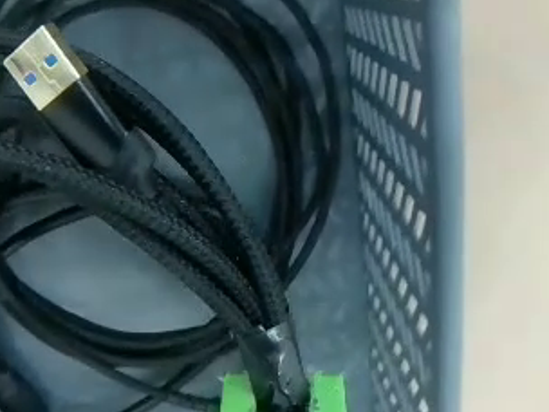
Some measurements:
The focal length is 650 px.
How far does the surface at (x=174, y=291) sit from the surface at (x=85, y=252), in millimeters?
45
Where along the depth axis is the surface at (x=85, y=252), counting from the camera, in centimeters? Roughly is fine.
30
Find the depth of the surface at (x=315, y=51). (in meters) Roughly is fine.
0.26
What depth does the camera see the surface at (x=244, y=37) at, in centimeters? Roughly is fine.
26
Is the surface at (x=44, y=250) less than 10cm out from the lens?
No
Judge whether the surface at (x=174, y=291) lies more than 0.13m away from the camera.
Yes
